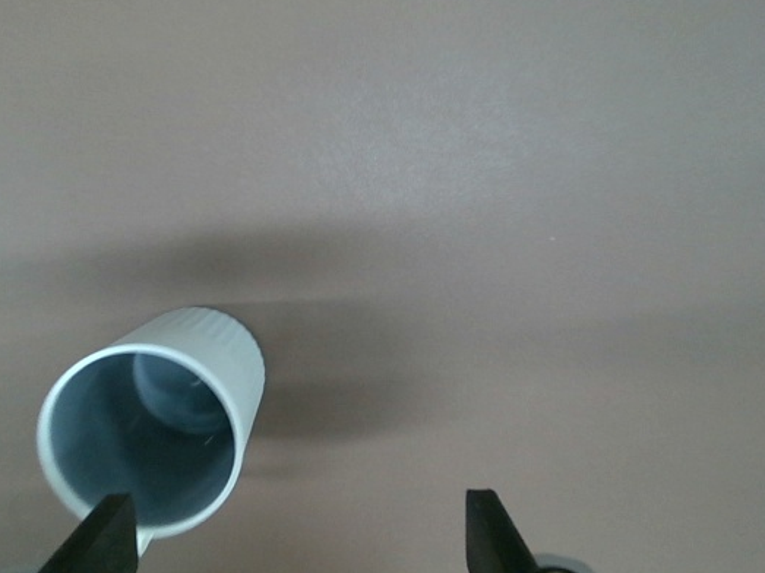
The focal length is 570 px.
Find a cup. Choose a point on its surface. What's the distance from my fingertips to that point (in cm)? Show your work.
Where the fingertips would meet: pixel (301, 502), depth ≈ 16.4 cm
Cup: pixel (148, 418), depth ≈ 31.9 cm
Ahead = object depth - fingertip depth = 31.9 - 16.4 = 15.5 cm
Right of the fingertips ≈ -9.6 cm
Down from the fingertips ≈ 1.0 cm
Straight-line distance = √(ahead² + right² + down²) = √(15.5² + (-9.6)² + 1.0²) = 18.3 cm
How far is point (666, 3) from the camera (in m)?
0.288
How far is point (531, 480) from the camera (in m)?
0.332
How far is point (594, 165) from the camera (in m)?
0.302
